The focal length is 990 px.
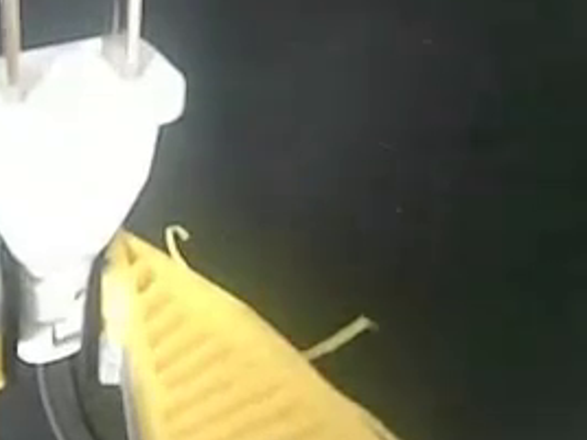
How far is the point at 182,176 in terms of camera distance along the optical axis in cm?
16.4

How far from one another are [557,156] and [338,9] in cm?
4.8

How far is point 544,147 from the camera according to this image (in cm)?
17.4

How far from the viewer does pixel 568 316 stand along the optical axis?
0.649 ft

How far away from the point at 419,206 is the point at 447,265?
1.5 centimetres

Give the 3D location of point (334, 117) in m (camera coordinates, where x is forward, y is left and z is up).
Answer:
(0.163, -0.007, 0.017)

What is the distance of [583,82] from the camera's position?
0.550 ft

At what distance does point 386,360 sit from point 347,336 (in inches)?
0.41

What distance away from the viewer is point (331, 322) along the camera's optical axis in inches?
7.42

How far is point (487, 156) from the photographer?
0.173 meters

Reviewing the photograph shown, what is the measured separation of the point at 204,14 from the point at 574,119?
0.211 ft

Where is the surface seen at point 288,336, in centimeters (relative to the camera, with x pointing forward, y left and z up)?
(18.9, 0.1, -2.1)

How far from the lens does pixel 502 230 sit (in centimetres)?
18.3

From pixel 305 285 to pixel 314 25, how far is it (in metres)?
0.051

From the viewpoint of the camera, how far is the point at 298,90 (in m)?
0.159

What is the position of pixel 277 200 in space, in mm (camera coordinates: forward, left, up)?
(170, 3, 3)

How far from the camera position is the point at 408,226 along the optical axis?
179mm
